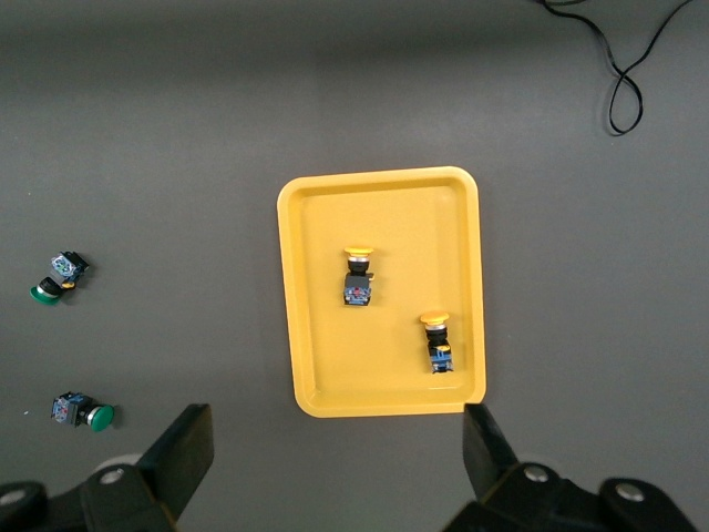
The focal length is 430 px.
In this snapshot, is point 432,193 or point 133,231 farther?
point 133,231

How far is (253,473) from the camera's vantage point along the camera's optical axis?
660 millimetres

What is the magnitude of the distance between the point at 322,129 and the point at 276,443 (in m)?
0.470

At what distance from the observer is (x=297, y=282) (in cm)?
59.5

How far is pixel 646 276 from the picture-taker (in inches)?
22.79

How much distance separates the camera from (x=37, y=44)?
612 millimetres

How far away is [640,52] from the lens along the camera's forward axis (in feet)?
1.800

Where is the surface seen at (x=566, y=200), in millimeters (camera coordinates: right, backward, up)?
(283, -577, 91)

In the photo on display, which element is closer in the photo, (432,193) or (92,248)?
(432,193)

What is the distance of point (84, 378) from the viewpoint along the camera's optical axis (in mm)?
665

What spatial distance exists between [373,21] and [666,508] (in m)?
0.615

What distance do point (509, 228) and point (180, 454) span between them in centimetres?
54.1

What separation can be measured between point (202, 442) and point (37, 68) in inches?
28.24

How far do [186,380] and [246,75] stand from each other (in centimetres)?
45.6

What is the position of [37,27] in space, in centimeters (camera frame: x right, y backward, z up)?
(-45.8, -60.9, 34.4)

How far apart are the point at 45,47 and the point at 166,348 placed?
1.539 ft

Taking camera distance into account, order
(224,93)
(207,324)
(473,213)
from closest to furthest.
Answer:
1. (473,213)
2. (224,93)
3. (207,324)

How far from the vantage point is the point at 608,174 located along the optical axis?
0.568 meters

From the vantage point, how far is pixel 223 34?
1.935ft

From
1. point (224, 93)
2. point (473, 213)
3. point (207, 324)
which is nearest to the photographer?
point (473, 213)

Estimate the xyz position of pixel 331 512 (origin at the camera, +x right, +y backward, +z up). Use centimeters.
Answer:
(-4.0, -65.6, -37.7)

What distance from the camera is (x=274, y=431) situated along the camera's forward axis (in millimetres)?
649
